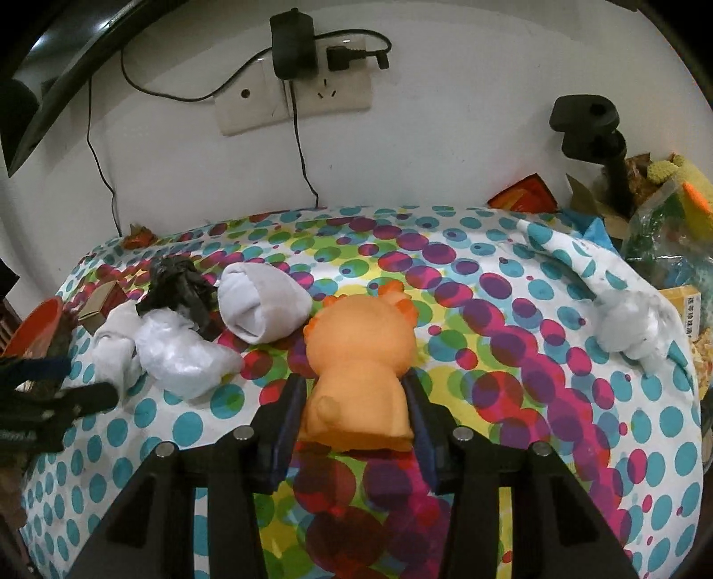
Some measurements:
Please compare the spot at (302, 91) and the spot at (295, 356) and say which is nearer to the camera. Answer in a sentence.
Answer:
Of the spot at (295, 356) and the spot at (302, 91), the one nearer the lens is the spot at (295, 356).
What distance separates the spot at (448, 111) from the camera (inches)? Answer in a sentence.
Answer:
The depth at the spot at (448, 111) is 8.4 in.
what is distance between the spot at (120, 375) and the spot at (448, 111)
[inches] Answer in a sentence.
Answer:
The segment joining the spot at (120, 375) and the spot at (448, 111) has a length of 14.5 in.
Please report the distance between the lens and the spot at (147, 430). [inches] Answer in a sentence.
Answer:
The spot at (147, 430) sits 5.3 in from the camera.
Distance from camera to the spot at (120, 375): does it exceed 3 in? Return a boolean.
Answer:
True
